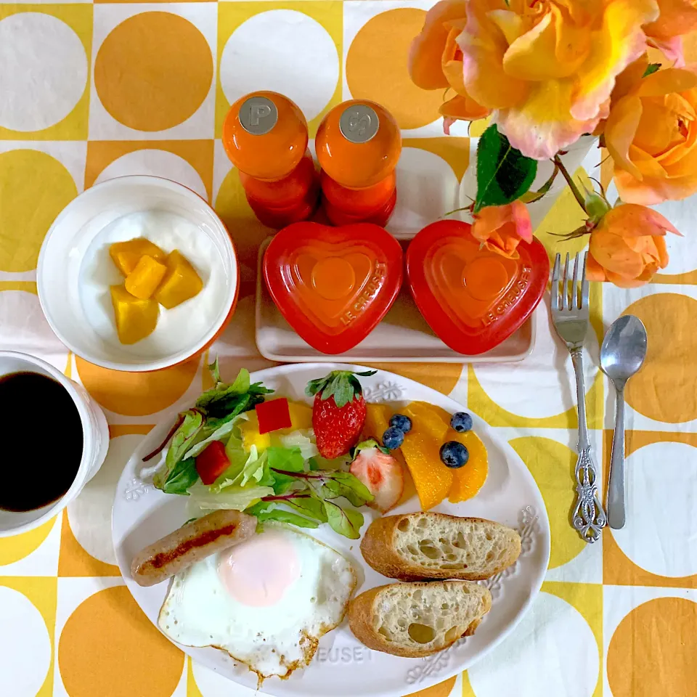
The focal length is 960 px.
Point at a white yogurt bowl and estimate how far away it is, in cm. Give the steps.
Pixel: (96, 271)
Opposite edges: (38, 287), (235, 254)
Apparent size = √((235 - 38)² + (287 - 254)²) = 200 px
True size ≈ 10.7 cm
Depth = focal length × true size / apparent size = 960 × 10.7 / 200 = 51.4 cm
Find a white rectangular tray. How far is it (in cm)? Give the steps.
Pixel: (380, 340)
Opposite edges: (256, 325), (528, 351)
Apparent size = √((528 - 256)² + (351 - 325)²) = 273 px
True size ≈ 15.1 cm
Depth = focal length × true size / apparent size = 960 × 15.1 / 273 = 53.1 cm
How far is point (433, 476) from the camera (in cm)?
51.2
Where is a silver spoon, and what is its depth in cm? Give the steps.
Pixel: (619, 372)
Opposite edges: (615, 528), (625, 314)
Apparent size = √((625 - 615)² + (528 - 314)²) = 214 px
True size ≈ 11.8 cm
Depth = focal length × true size / apparent size = 960 × 11.8 / 214 = 52.9 cm
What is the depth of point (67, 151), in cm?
55.7
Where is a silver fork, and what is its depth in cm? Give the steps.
Pixel: (573, 340)
Opposite edges: (567, 255), (591, 541)
Apparent size = √((591 - 567)² + (541 - 255)²) = 287 px
True size ≈ 15.8 cm
Depth = focal length × true size / apparent size = 960 × 15.8 / 287 = 52.9 cm
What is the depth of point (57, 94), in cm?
56.0
